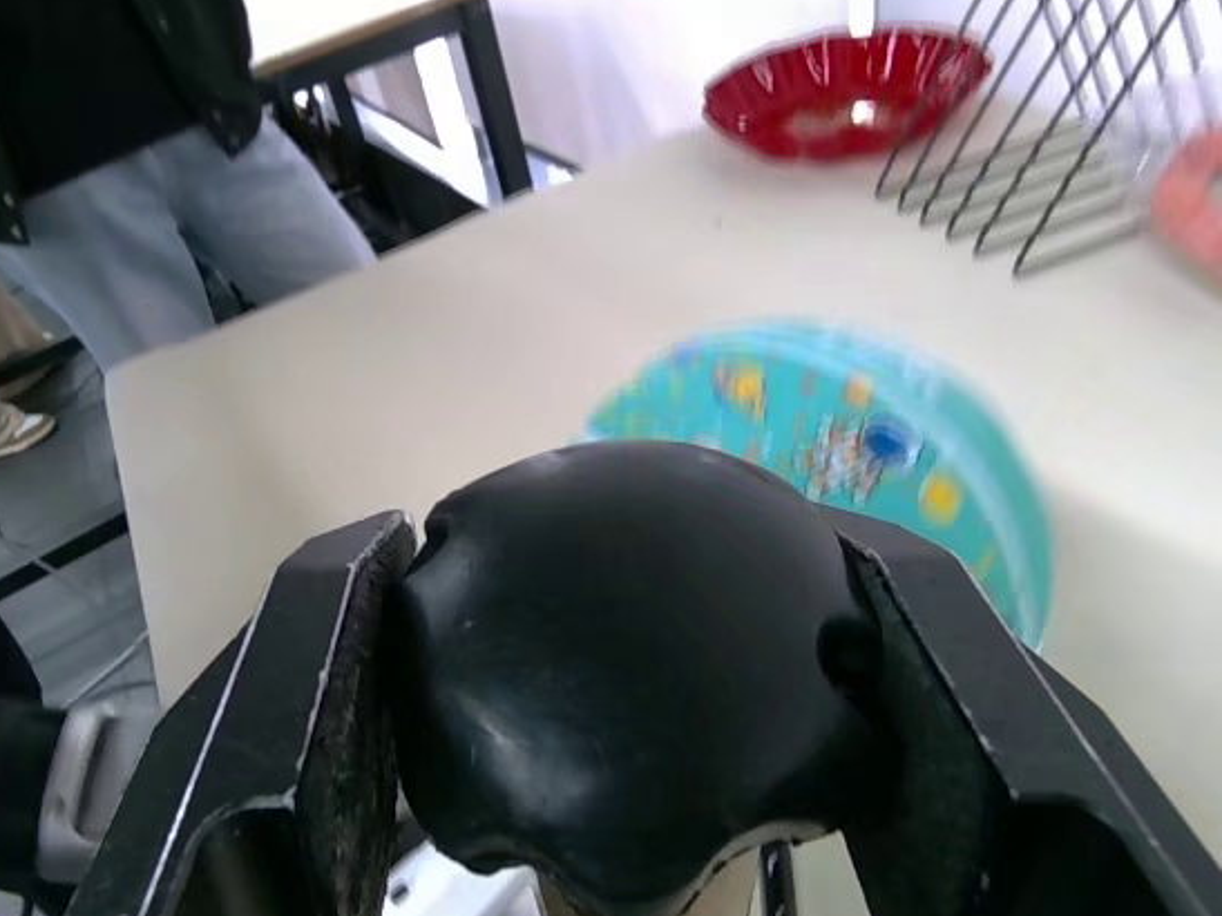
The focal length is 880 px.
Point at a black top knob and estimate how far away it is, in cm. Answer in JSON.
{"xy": [628, 624], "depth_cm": 6.9}
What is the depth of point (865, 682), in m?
0.074
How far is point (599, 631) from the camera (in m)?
0.069
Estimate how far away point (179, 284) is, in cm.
110.0
